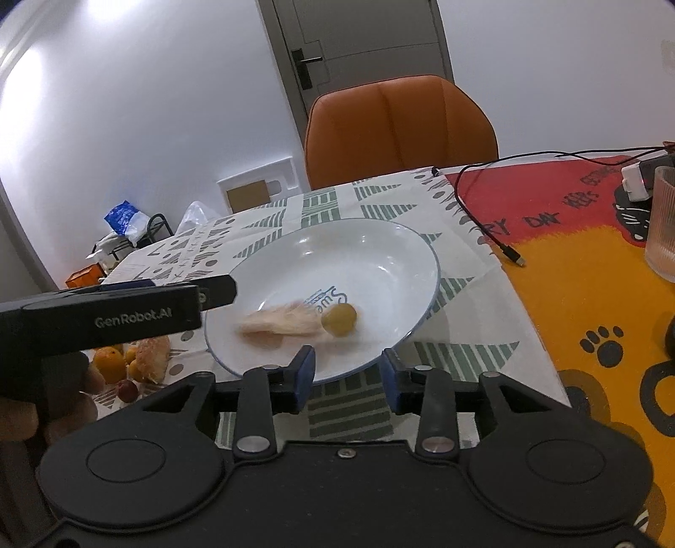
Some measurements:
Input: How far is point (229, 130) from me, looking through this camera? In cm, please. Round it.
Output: 151
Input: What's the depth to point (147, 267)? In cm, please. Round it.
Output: 48
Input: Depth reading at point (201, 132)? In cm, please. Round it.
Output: 150
